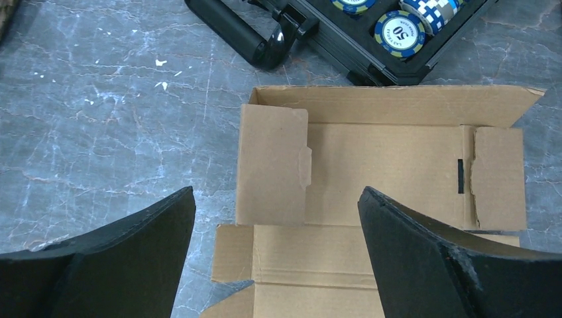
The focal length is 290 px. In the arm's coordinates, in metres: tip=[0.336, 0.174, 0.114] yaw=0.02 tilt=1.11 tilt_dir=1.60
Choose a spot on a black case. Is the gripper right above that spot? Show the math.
Black case: at (315, 23)
Going straight down, the gripper lands at: (278, 200)
Offset right in the image ≈ 0.029 m
Offset up in the image ≈ 0.135 m
Image right, in the arm's axes = (cos(yaw), sin(yaw)) = (cos(0.02), sin(0.02)) = (1.000, 0.020)
Image up, in the arm's axes = (-sin(yaw), cos(yaw)) = (-0.020, 1.000)
Move = offset right * image right + offset up * image up = 0.029 * (1.000, 0.020) + 0.135 * (-0.020, 1.000) = (0.026, 0.136) m
Goal = tip + move = (0.336, 0.174) + (0.026, 0.136) = (0.362, 0.310) m
Length of the move = sqrt(0.026^2 + 0.136^2) = 0.138 m
Lined up (within 0.02 m)? 0.138 >= 0.02, so no
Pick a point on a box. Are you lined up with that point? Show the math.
Box: at (420, 142)
Going straight down, the gripper lands at: (278, 200)
Offset right in the image ≈ 0.124 m
Offset up in the image ≈ 0.054 m
Image right, in the arm's axes = (cos(yaw), sin(yaw)) = (cos(0.02), sin(0.02)) = (1.000, 0.020)
Image up, in the arm's axes = (-sin(yaw), cos(yaw)) = (-0.020, 1.000)
Move = offset right * image right + offset up * image up = 0.124 * (1.000, 0.020) + 0.054 * (-0.020, 1.000) = (0.123, 0.056) m
Goal = tip + move = (0.336, 0.174) + (0.123, 0.056) = (0.459, 0.230) m
Length of the move = sqrt(0.123^2 + 0.056^2) = 0.135 m
Lined up (within 0.02 m)? 0.135 >= 0.02, so no
